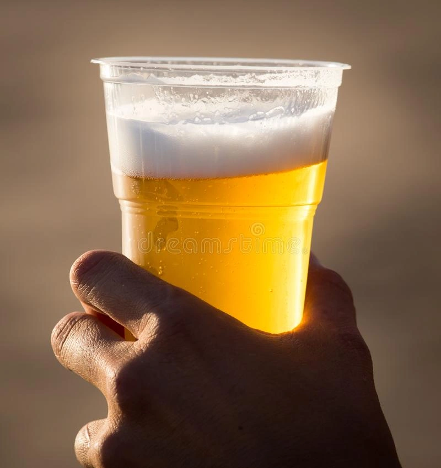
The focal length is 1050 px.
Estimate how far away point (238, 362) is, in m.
0.361
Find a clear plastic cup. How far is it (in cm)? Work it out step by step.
Pixel: (222, 174)
Endpoints: (191, 59), (266, 330)
Apparent size = sqrt((266 - 191)^2 + (330 - 59)^2) = 281 px
Actual size: about 10.1 cm
Distance = focal length * actual size / apparent size = 1050 * 10.1 / 281 = 37.7 cm
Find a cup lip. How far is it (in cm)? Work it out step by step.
Pixel: (218, 65)
Endpoints: (90, 60), (350, 67)
Apparent size = sqrt((350 - 90)^2 + (67 - 60)^2) = 260 px
Actual size: about 9.9 cm
Distance = focal length * actual size / apparent size = 1050 * 9.9 / 260 = 40.0 cm
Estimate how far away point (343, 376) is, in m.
0.379
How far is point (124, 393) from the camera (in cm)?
35.7
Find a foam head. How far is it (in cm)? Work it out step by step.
Pixel: (216, 137)
Endpoints: (110, 141), (328, 134)
Apparent size = sqrt((328 - 110)^2 + (141 - 134)^2) = 218 px
Actual size: about 7.8 cm
Distance = focal length * actual size / apparent size = 1050 * 7.8 / 218 = 37.6 cm
